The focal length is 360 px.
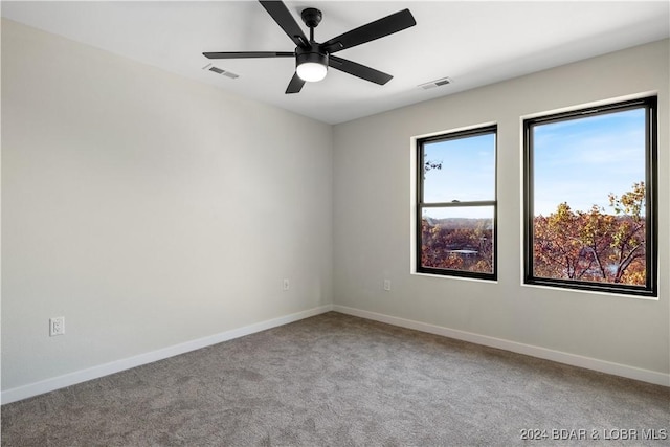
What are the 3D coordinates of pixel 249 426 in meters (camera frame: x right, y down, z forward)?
(-0.50, 1.19, 2.08)

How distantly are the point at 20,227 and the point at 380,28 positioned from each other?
8.76ft

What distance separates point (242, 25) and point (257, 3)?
11.3 inches

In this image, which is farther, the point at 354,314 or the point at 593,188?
the point at 354,314

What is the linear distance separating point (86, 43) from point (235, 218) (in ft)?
6.10

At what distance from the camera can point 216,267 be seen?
3543 millimetres

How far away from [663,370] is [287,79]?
382 cm

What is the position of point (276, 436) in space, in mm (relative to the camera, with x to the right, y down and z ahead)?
(-325, 1190, 1992)

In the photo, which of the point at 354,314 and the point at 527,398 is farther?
the point at 354,314

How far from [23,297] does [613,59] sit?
4.69 m

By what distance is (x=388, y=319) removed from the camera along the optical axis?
4207 millimetres

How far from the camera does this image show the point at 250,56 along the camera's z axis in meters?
2.29

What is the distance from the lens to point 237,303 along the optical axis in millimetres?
3725

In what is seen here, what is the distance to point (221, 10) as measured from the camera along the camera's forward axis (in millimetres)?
2293

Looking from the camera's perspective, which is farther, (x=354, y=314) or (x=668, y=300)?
(x=354, y=314)

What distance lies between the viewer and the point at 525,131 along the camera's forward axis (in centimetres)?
332

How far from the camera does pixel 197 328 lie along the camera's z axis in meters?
3.38

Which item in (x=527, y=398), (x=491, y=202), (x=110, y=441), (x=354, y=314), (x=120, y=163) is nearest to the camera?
(x=110, y=441)

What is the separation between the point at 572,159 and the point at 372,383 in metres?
2.56

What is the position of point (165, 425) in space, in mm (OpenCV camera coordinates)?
(-992, 1185, 2088)

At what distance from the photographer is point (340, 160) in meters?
4.77

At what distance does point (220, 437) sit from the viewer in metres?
1.98

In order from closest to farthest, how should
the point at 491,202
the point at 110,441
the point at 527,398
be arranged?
1. the point at 110,441
2. the point at 527,398
3. the point at 491,202
